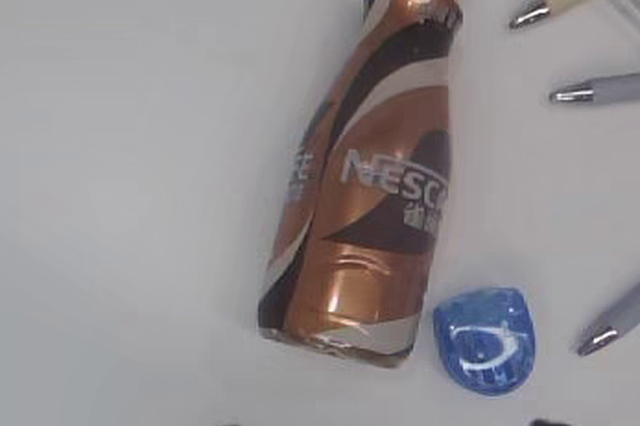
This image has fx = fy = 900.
**Let's figure out how wide the blue pencil sharpener is. Report lengths in centimeters. Number only.**
3.8

**For the log: distance between the coffee near (366,192) and the blue pencil sharpener near (485,343)? Report lengths in centimeters. Number only.**
8.2

**Tell me the distance between the camera and the blue pencil sharpener. Report lengths in centimeters. Number only.**
34.7

